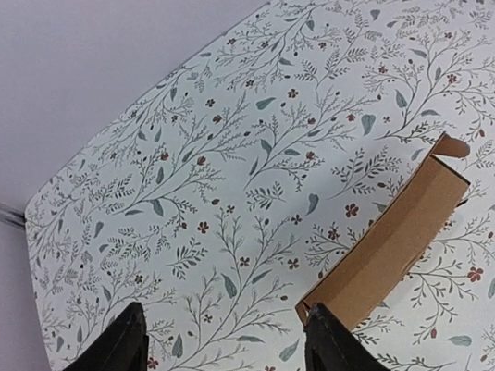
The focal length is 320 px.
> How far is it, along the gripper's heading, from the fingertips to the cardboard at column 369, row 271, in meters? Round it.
roughly 0.11 meters
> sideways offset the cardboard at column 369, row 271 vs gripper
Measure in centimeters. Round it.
right by 12 centimeters
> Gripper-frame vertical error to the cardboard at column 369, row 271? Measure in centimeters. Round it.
down by 10 centimeters
